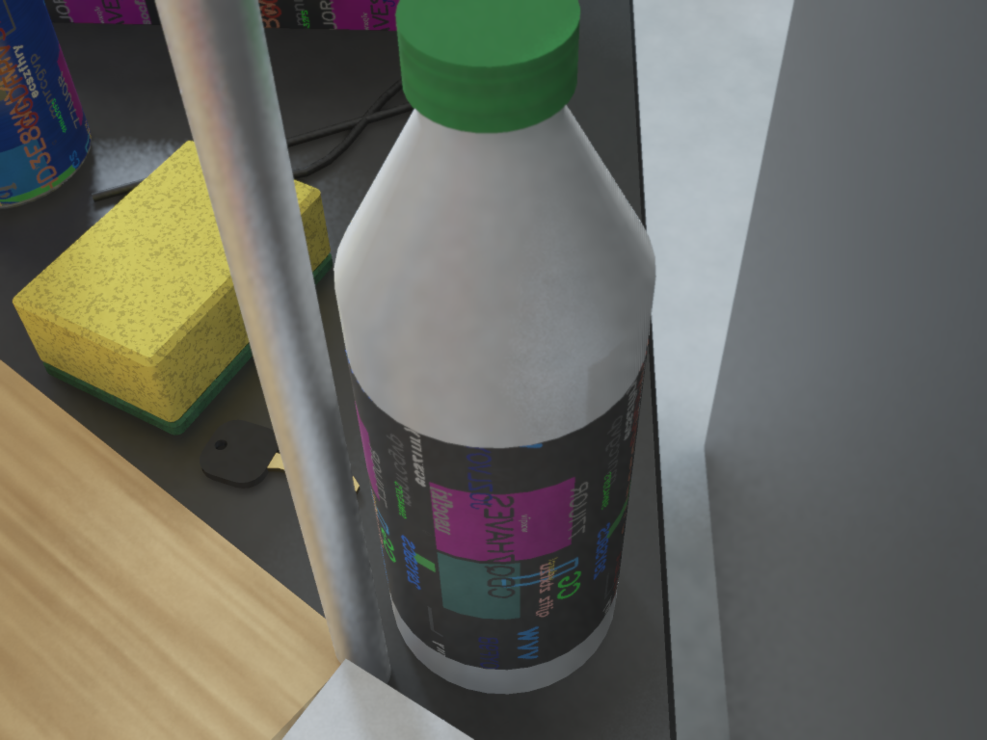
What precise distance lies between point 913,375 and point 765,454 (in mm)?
389

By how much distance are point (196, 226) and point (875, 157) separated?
0.43 metres

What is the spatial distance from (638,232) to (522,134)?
1.67 inches

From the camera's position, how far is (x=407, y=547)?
0.27 metres

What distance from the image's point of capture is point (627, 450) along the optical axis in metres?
0.26

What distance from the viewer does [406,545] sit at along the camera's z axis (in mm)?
273

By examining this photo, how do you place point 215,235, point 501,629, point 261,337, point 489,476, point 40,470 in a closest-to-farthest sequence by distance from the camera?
point 261,337
point 489,476
point 501,629
point 40,470
point 215,235

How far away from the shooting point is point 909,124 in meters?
0.60

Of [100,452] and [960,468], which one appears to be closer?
[100,452]

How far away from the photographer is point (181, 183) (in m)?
0.40

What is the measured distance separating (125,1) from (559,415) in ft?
1.23

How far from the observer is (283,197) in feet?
0.60

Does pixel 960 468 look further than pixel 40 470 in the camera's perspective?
Yes

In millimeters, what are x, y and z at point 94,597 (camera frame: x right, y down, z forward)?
(-109, 62, 319)

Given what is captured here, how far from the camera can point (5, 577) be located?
0.32 meters

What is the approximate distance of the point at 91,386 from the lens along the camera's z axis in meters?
0.38

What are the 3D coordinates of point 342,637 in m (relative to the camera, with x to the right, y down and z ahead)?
(-0.037, 0.066, 0.290)
